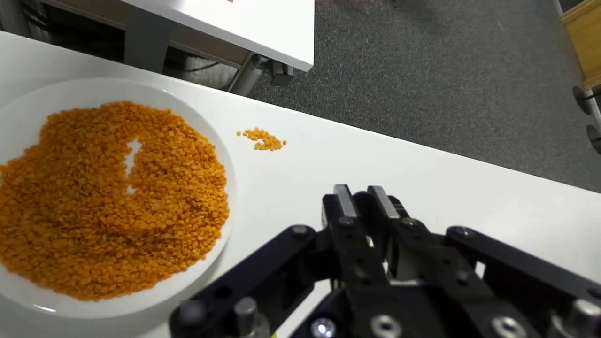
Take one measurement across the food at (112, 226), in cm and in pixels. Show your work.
Actual size ≈ 14.7 cm
Opposite edges: (102, 105), (119, 294)
Size in pixels = sqrt((119 - 102)^2 + (294 - 105)^2) = 190 px
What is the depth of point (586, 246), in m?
0.61
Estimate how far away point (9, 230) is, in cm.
22.0
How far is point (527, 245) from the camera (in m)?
0.52
